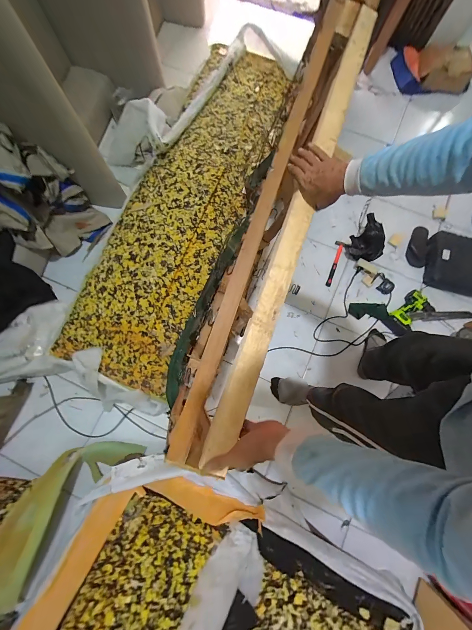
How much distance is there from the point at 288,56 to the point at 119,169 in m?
1.276

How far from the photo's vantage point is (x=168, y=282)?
3.579 ft

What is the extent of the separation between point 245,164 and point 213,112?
0.353m

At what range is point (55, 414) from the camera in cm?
113.2

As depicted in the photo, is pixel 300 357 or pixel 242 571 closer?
pixel 242 571

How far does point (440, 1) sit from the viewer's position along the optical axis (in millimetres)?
1391

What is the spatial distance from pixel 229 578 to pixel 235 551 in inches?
2.82

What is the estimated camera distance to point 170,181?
1.189 m

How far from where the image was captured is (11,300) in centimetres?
111.7

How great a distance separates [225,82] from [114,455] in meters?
1.945

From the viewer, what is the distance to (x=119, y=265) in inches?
42.99

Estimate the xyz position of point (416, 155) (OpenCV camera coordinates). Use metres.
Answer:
(0.287, -0.254, 0.395)

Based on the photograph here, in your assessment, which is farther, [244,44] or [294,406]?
[244,44]

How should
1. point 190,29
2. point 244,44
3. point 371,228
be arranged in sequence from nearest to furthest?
point 371,228, point 244,44, point 190,29

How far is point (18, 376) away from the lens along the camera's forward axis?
1095 mm

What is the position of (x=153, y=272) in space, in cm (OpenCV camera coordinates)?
(-36.3, -18.5, 108.9)

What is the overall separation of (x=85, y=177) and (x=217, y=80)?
0.891m

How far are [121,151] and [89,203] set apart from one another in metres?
0.381

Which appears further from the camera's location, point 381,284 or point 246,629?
point 381,284

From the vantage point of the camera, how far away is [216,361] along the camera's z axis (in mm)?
523

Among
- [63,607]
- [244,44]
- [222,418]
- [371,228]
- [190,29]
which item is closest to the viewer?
[222,418]

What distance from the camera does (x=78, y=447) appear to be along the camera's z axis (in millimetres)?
1070

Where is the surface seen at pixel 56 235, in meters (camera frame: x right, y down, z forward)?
(-0.866, -0.383, 1.197)
